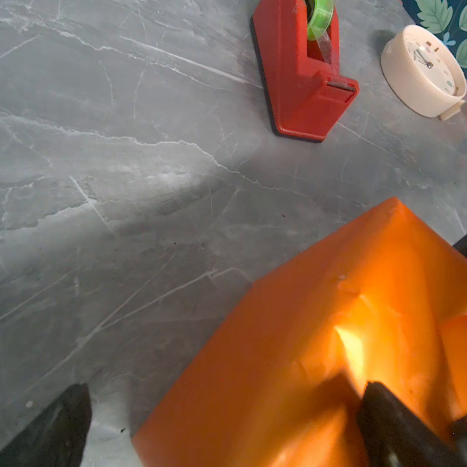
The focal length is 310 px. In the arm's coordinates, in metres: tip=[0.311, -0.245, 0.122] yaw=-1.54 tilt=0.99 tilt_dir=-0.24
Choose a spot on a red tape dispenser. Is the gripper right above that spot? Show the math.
Red tape dispenser: pixel (309, 94)
Where the gripper would land: (153, 399)
Gap right in the image ≈ 0.101 m
Gap up in the image ≈ 0.219 m
Image right, in the arm's axes = (cos(yaw), sin(yaw)) = (cos(-1.54), sin(-1.54)) = (0.031, -1.000)
Image up, in the arm's axes = (-sin(yaw), cos(yaw)) = (1.000, 0.031)
Move = gap right × image right + gap up × image up = 0.101 × (0.031, -1.000) + 0.219 × (1.000, 0.031) = (0.222, -0.094) m
Goal = tip + move = (0.311, -0.245) + (0.222, -0.094) = (0.533, -0.339) m
Distance to move = √(0.222² + (-0.094)²) = 0.241 m
Lined up (within 0.02 m)? 0.241 ≥ 0.02, so no
